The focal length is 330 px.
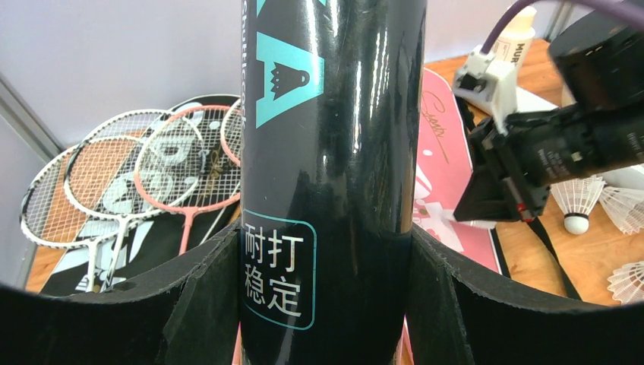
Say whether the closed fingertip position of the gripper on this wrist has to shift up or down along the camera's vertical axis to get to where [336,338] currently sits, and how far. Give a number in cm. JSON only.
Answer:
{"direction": "down", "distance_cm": 2.8}

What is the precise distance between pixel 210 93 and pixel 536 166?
598 millimetres

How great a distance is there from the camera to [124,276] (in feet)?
1.345

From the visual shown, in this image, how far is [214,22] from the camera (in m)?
0.586

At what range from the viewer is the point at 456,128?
0.575 metres

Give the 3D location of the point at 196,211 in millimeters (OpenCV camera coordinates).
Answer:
(-183, 35, 456)

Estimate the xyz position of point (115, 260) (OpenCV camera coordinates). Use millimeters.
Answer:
(-273, 96, 419)

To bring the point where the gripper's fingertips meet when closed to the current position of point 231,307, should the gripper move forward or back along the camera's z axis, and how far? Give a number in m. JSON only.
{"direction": "back", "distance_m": 0.039}

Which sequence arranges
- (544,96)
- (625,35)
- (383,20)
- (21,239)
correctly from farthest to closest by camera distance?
1. (544,96)
2. (21,239)
3. (625,35)
4. (383,20)

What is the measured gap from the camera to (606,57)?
210 mm

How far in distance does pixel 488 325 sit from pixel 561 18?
3.410ft

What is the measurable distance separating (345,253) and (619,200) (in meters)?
0.520

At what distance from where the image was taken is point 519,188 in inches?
11.86

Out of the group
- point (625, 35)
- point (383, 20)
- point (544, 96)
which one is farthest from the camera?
point (544, 96)

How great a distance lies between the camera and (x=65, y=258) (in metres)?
0.429

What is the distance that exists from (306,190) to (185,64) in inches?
24.96

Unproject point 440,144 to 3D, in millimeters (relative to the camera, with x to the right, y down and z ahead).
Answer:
(190, -71, 557)

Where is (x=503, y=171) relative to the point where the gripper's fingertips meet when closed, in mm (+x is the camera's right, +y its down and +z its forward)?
(167, -31, 157)

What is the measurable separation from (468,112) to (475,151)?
318mm

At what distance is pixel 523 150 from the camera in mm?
293

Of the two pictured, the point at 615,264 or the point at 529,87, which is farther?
the point at 529,87

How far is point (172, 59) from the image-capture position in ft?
1.987

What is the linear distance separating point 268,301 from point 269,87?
6.3 centimetres

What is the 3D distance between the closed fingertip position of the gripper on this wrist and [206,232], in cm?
34.5

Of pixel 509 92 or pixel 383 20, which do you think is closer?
pixel 383 20

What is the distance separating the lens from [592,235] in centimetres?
43.7
